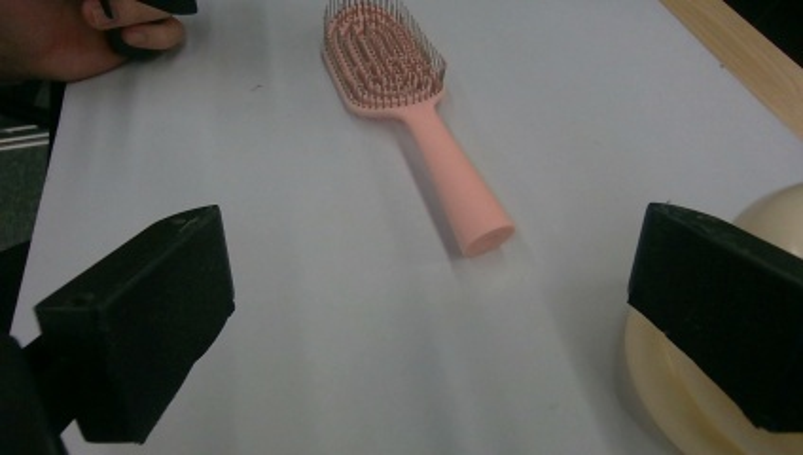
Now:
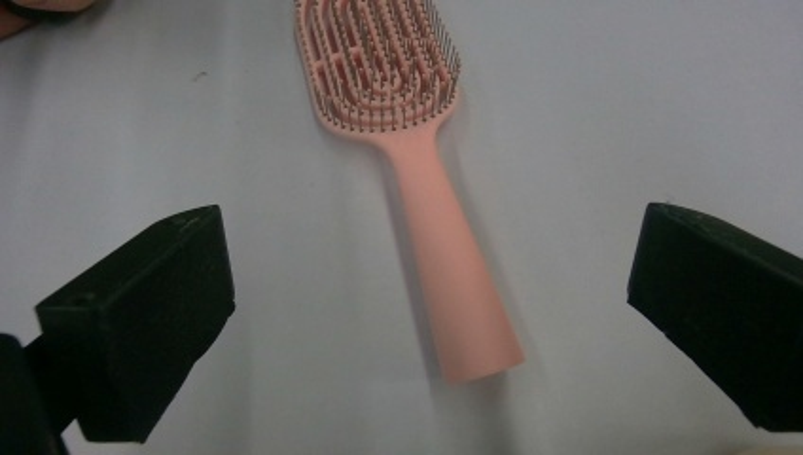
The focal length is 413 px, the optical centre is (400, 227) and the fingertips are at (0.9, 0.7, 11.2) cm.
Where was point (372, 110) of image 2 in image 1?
[387, 96]
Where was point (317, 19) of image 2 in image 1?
[340, 45]
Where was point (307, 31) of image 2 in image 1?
[334, 53]
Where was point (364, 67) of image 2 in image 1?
[378, 74]
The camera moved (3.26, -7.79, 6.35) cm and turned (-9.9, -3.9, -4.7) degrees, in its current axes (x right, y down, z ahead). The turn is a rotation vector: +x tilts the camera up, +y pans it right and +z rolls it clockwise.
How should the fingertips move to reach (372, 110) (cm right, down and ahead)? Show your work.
In image 1: (387, 96)
Lens distortion: small
With the camera's turn undone = (387, 96) rotated by (9.9, 3.9, 4.7) degrees = (430, 12)
Disparity in y = 12 - 110 = -98 px
Pixels from centre = 12 - 227 = -215 px
Depth = (focal length × move down - pixels from centre × move ahead) / disparity = (413 × (-7.79) - (-215) × 6.35) / (-98) = (-3217.27 - (-1365.25)) / (-98) = -1852.02 / (-98) = 18.9 cm
Right of the camera = (x - centre x) × depth / focal length = (372 - 400) × 18.9 / 413 = -1.3 cm
Down from the camera = (y - centre y) × depth / focal length = (110 - 227) × 18.9 / 413 = -5.4 cm
From the fingertips = (right, down, depth) - fingertips = (-1.3, -5.4, 18.9) - (0.9, 0.7, 11.2) = (-2.2, -6.1, 7.7) cm
If I closed now, would that point be between the fingertips? no
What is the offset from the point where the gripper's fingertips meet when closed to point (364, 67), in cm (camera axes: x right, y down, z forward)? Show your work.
In image 1: (378, 74)
Lens distortion: small
With the camera's turn undone = (378, 74) rotated by (9.9, 3.9, 4.7) degrees = (422, -14)
Disparity in y = -14 - 67 = -81 px
Pixels from centre = -14 - 227 = -241 px
Depth = (focal length × move down - pixels from centre × move ahead) / disparity = (413 × (-7.79) - (-241) × 6.35) / (-81) = (-3217.27 - (-1530.35)) / (-81) = -1686.92 / (-81) = 20.8 cm
Right of the camera = (x - centre x) × depth / focal length = (364 - 400) × 20.8 / 413 = -1.8 cm
Down from the camera = (y - centre y) × depth / focal length = (67 - 227) × 20.8 / 413 = -8.1 cm
From the fingertips = (right, down, depth) - fingertips = (-1.8, -8.1, 20.8) - (0.9, 0.7, 11.2) = (-2.7, -8.8, 9.6) cm
If I closed now, would that point be between the fingertips? no
